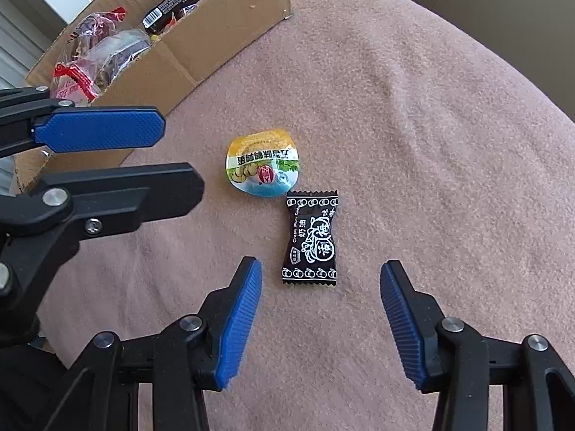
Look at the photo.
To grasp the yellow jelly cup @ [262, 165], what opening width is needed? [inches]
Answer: I'd put it at 1.6 inches.
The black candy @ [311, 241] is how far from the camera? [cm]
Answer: About 15.4 centimeters.
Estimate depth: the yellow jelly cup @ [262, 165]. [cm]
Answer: 15.9 centimeters.
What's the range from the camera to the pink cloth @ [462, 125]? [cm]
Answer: 16.7 centimeters from the camera.
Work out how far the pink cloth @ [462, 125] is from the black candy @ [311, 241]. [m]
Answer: Roughly 0.114 meters in a straight line.
